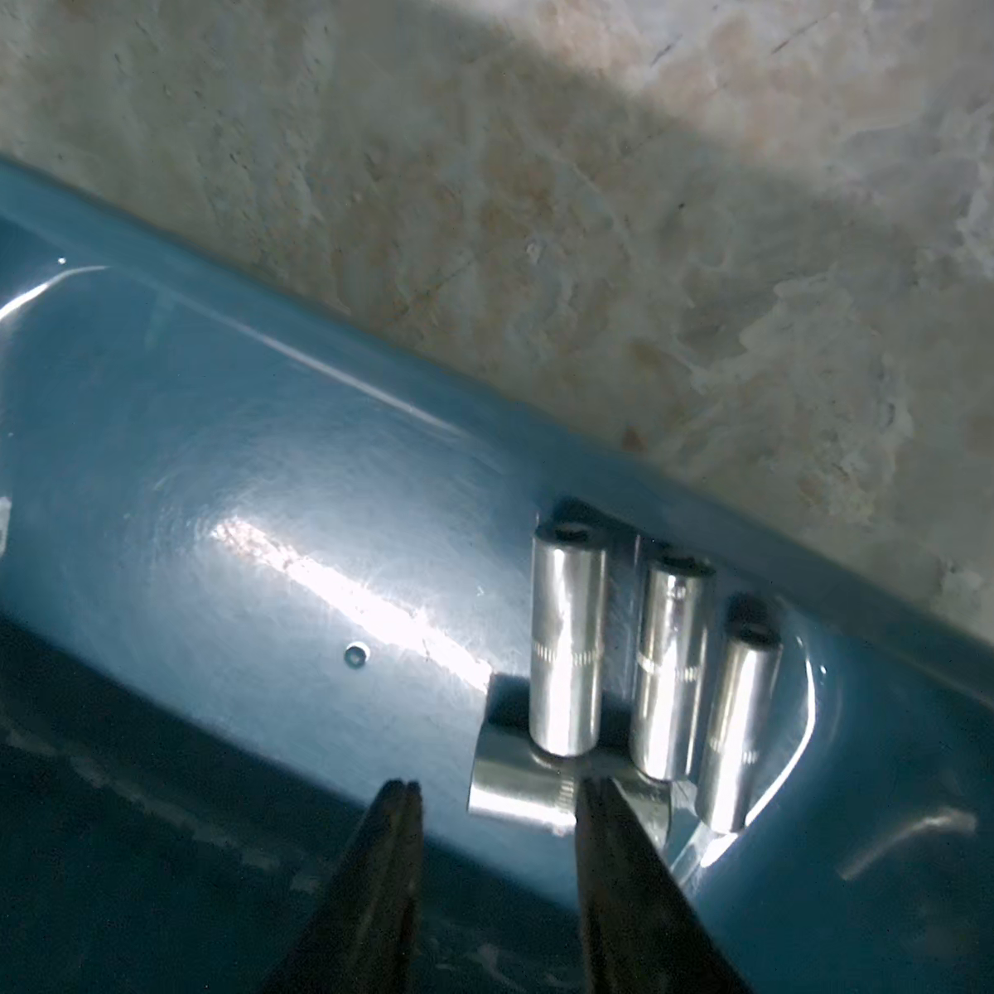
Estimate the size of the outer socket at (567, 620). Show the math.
Actual size ≈ 5.2 cm
Edge pixels: (565, 755), (570, 523)
Apparent size = √((570 - 565)² + (755 - 523)²) = 232 px
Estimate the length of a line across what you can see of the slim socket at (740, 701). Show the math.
Actual size ≈ 5.2 cm
Edge pixels: (714, 830), (757, 623)
Apparent size = √((757 - 714)² + (830 - 623)²) = 211 px
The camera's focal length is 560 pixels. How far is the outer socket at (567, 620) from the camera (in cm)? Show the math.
Distance from the camera = focal length · actual size / apparent size = 560 · 5.2 / 232 = 12.6 cm
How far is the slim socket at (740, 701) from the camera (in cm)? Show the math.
Distance from the camera = focal length · actual size / apparent size = 560 · 5.2 / 211 = 13.8 cm
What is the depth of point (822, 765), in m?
0.131
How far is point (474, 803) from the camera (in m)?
0.136
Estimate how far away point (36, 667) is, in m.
0.154
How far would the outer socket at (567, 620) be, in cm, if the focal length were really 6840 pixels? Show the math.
Distance from the camera = focal length · actual size / apparent size = 6840 · 5.2 / 232 = 153.3 cm
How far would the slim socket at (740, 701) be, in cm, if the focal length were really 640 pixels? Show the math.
Distance from the camera = focal length · actual size / apparent size = 640 · 5.2 / 211 = 15.8 cm
